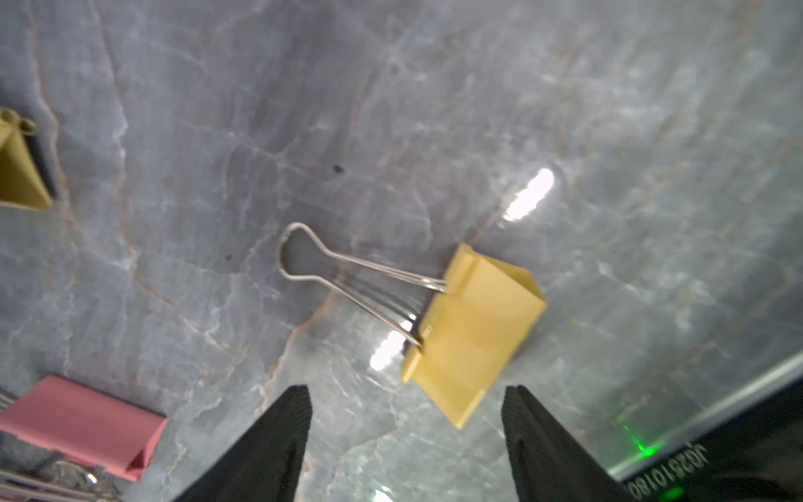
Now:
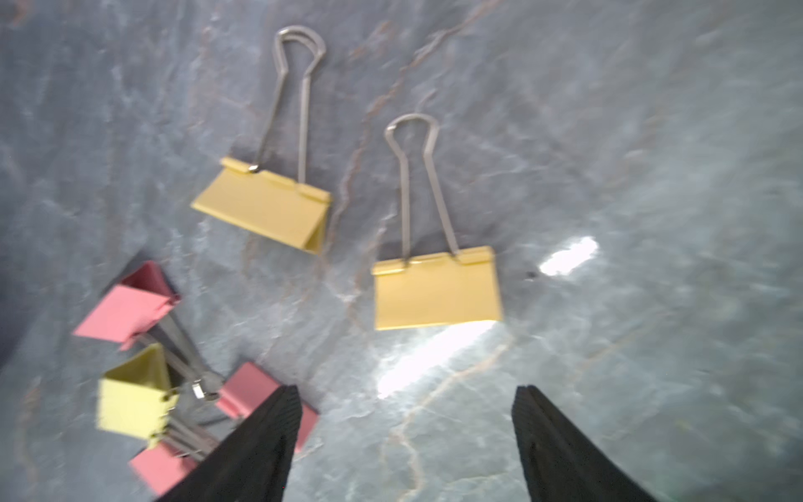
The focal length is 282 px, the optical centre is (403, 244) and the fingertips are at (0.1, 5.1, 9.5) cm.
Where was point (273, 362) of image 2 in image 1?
[83, 369]
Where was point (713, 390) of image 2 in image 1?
[601, 271]
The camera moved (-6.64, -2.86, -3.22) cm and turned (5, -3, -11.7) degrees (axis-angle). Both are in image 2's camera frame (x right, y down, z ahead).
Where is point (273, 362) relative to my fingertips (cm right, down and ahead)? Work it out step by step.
In image 1: (83, 369)
Lens distortion: small
Without the rotation = (83, 369) rotated by (-5, 3, 11.7) degrees = (85, 326)
Disparity in x = 85 - 273 = -188 px
Pixels from centre = 85 - 403 = -318 px
Depth = (focal length * move right - pixels from centre * move ahead) / disparity = (282 * (-6.64) - (-318) * (-3.22)) / (-188) = (-1872.48 - 1023.96) / (-188) = -2896.44 / (-188) = 15.4 cm
Right of the camera ~ -7.1 cm
Down from the camera ~ 6.0 cm
From the fingertips = (right, down, depth) - fingertips = (-7.1, 6.0, 15.4) - (0.1, 5.1, 9.5) = (-7.2, 0.9, 5.9) cm
Would the fingertips close on that exact spot? no
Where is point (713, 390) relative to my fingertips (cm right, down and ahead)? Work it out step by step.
In image 1: (601, 271)
Lens distortion: small
Without the rotation = (601, 271) rotated by (-5, 3, 11.7) degrees = (615, 341)
Disparity in x = 615 - 713 = -98 px
Pixels from centre = 615 - 403 = 212 px
Depth = (focal length * move right - pixels from centre * move ahead) / disparity = (282 * (-6.64) - 212 * (-3.22)) / (-98) = (-1872.48 - (-682.64)) / (-98) = -1189.84 / (-98) = 12.1 cm
Right of the camera ~ 13.4 cm
Down from the camera ~ 5.9 cm
From the fingertips = (right, down, depth) - fingertips = (13.4, 5.9, 12.1) - (0.1, 5.1, 9.5) = (13.3, 0.8, 2.6) cm
Would the fingertips close on that exact spot? no
